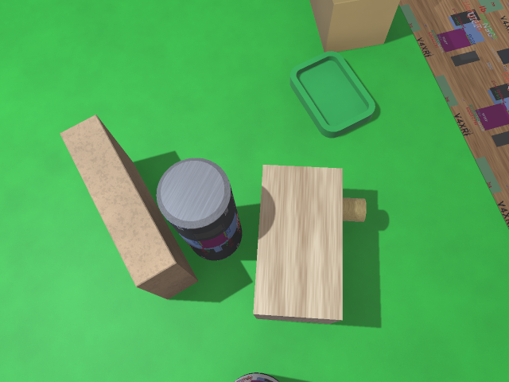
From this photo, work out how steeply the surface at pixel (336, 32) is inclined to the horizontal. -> 90°
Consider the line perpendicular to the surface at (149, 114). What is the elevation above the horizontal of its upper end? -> 90°
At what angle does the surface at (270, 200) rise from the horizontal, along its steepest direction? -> 0°
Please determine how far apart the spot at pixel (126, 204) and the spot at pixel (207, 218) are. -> 8 centimetres
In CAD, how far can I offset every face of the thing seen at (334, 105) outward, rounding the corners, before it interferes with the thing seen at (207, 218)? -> 13 centimetres
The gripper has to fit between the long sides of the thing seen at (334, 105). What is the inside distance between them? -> 5 centimetres
